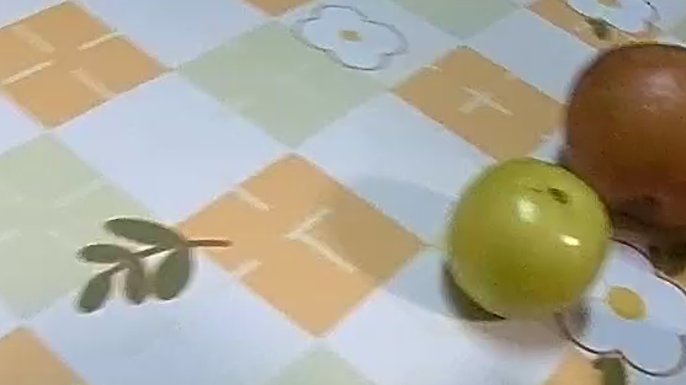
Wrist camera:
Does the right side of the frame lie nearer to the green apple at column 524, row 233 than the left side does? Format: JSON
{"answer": "yes"}

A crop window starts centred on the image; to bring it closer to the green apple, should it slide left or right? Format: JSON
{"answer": "right"}

